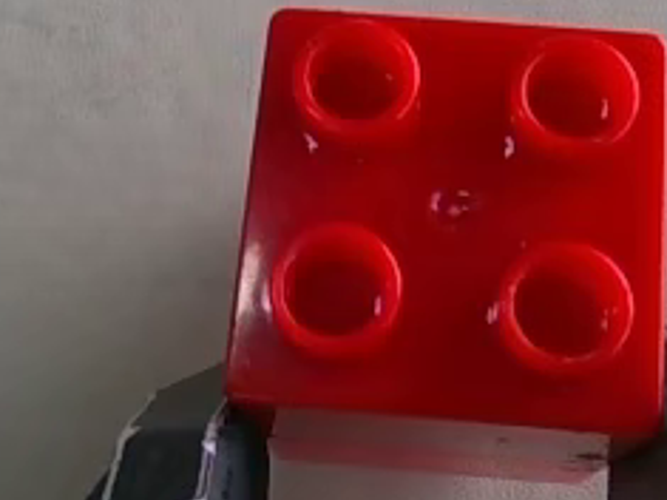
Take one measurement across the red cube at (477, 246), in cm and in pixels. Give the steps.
Actual span ~ 3.1 cm
Edges: (242, 230), (666, 260)
Span in pixels = sqrt((666 - 242)**2 + (260 - 230)**2) = 425 px
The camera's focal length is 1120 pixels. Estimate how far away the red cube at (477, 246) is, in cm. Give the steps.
Depth = focal length * actual span / span in pixels = 1120 * 3.1 / 425 = 8.2 cm
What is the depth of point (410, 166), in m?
0.084
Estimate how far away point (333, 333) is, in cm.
8.1
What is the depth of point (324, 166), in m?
0.084
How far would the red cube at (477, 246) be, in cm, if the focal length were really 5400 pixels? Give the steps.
Depth = focal length * actual span / span in pixels = 5400 * 3.1 / 425 = 39.4 cm
